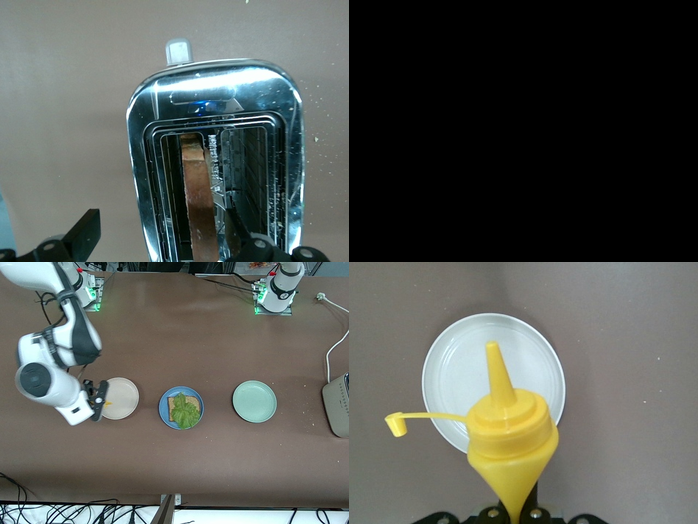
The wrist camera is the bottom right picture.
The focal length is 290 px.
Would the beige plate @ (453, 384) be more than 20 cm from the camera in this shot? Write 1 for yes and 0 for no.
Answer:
1
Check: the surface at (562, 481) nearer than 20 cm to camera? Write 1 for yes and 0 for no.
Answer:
0
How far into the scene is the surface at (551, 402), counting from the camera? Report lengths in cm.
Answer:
That's 38.0 cm.
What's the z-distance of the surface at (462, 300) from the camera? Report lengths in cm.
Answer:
The depth is 39.0 cm.
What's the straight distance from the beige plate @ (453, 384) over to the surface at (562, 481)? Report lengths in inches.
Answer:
Straight line: 8.3 in.
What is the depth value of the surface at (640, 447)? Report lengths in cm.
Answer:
37.9 cm.
